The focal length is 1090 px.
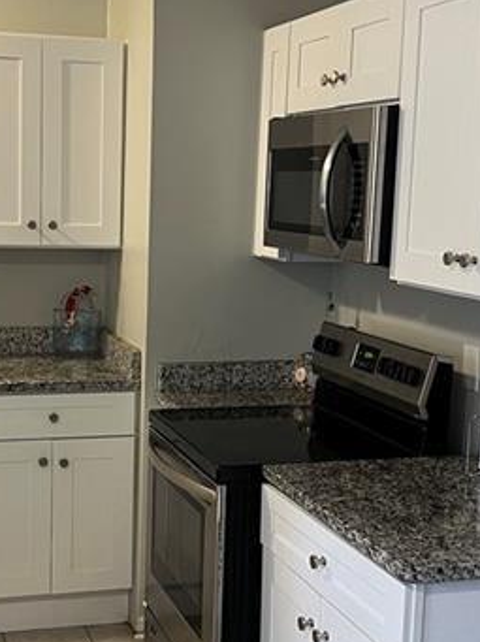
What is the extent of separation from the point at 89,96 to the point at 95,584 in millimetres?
1756

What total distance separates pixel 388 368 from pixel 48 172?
148 cm

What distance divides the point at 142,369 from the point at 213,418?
57 cm

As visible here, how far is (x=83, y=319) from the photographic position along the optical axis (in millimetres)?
4234

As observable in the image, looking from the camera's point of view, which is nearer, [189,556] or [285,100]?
[189,556]

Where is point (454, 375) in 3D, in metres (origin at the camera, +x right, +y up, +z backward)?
(0.60, -0.16, -3.14)

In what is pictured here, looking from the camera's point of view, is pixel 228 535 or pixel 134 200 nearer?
pixel 228 535

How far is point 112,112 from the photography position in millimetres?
3960

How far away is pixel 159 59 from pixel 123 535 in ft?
5.48

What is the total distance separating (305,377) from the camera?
3.86 m

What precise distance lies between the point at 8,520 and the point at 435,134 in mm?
2039

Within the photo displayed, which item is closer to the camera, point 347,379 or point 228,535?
point 228,535

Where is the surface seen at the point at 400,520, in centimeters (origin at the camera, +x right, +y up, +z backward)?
(34, -42, -234)

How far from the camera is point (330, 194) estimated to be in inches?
119

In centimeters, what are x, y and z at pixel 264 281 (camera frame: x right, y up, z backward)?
(8, 14, -388)

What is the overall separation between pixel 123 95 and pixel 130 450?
1286 mm

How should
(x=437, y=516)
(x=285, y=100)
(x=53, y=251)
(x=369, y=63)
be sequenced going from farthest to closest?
(x=53, y=251) → (x=285, y=100) → (x=369, y=63) → (x=437, y=516)

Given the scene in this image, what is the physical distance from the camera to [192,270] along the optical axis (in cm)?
378

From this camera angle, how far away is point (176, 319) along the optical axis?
3781 mm

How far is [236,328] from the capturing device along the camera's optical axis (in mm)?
3860

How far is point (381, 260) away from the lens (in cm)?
289

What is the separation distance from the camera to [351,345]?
349 cm

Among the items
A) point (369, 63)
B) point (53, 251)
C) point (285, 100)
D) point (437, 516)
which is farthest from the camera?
point (53, 251)
